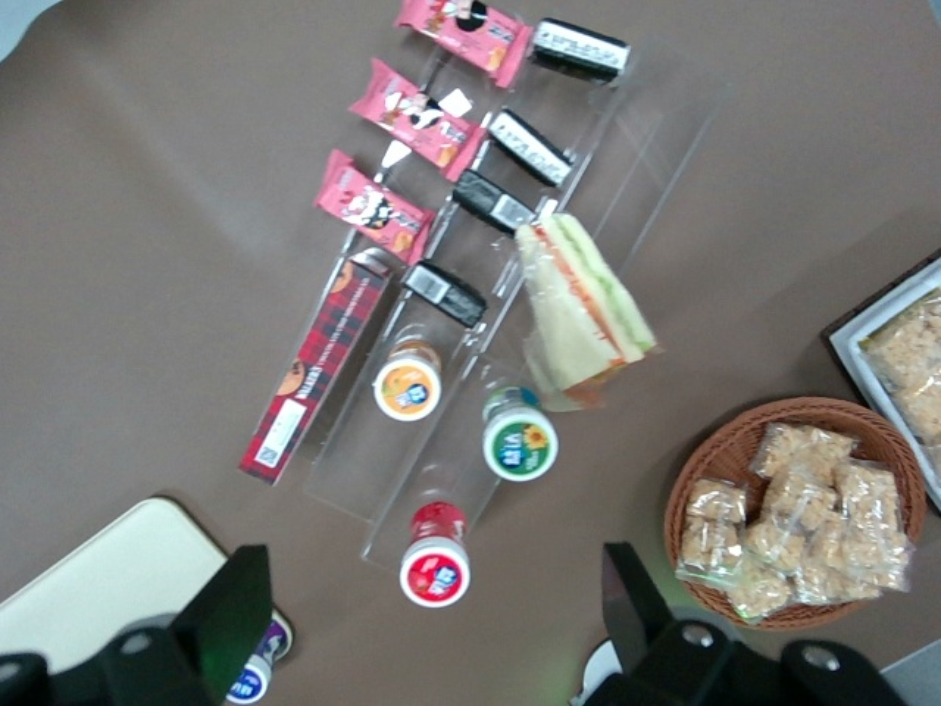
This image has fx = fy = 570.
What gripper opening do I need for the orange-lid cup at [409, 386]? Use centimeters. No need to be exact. 6 cm
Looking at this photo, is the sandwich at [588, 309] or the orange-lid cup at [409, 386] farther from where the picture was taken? the orange-lid cup
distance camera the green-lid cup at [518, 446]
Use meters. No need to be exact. 0.42 m
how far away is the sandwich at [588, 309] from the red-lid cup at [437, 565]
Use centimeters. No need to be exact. 23 cm
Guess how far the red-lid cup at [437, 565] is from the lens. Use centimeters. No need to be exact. 45 cm
